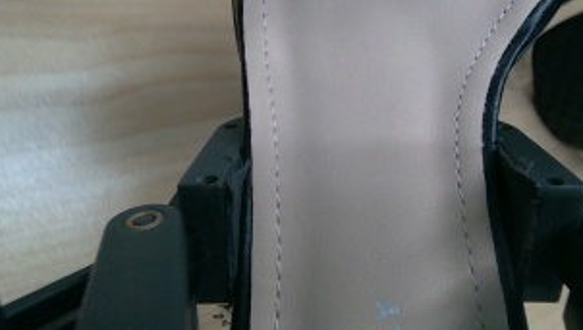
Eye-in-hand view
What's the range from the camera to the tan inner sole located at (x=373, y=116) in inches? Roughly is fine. 3in.
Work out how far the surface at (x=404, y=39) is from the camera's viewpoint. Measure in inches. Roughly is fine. 4in.
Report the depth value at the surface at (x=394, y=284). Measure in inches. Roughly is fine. 3in.
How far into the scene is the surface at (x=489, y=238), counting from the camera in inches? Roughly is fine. 3in.
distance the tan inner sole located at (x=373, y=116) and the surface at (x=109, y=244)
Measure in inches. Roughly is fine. 2in.
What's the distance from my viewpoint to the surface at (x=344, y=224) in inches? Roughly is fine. 3in.
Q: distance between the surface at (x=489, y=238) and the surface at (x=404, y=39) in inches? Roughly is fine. 2in.
